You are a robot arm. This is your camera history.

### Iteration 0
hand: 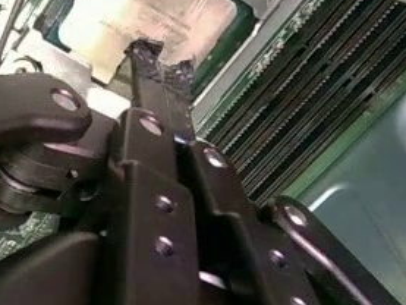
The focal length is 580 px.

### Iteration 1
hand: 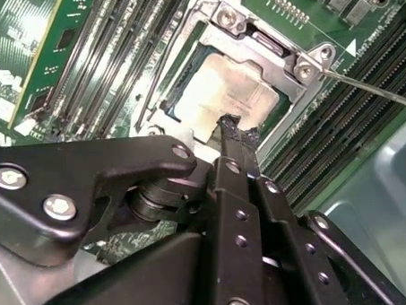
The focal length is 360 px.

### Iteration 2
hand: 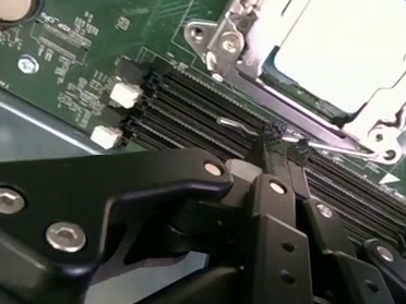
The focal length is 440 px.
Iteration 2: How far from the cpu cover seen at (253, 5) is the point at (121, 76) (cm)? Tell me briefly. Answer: My estimate is 5.3 cm.
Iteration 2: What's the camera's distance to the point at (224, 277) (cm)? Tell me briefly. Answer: 8.4 cm or so.
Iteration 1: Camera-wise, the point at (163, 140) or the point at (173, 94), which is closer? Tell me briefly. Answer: Should be the point at (163, 140).
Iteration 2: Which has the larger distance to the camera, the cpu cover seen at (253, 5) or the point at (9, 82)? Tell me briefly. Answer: The point at (9, 82) is further away.
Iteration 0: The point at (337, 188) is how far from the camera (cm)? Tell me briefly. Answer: Around 21.9 cm.
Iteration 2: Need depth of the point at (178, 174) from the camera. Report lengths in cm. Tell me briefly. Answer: 10.4 cm or so.
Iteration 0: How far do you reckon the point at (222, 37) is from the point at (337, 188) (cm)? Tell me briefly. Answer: Straight line: 7.3 cm.
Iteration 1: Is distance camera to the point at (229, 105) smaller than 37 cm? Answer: Yes.
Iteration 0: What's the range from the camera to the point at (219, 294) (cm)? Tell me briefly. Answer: Maybe 9.5 cm.
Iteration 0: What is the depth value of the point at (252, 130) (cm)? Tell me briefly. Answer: Approximately 20.8 cm.
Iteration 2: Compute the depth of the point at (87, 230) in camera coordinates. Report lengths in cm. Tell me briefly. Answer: Looks like 7.6 cm.
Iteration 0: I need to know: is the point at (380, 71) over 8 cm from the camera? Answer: Yes.
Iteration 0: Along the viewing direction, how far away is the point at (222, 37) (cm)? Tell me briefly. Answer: The depth is 18.3 cm.
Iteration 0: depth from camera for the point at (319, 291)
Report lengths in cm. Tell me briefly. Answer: About 11.3 cm from the camera.
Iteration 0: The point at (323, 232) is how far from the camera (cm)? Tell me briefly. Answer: Estimated at 12.6 cm.
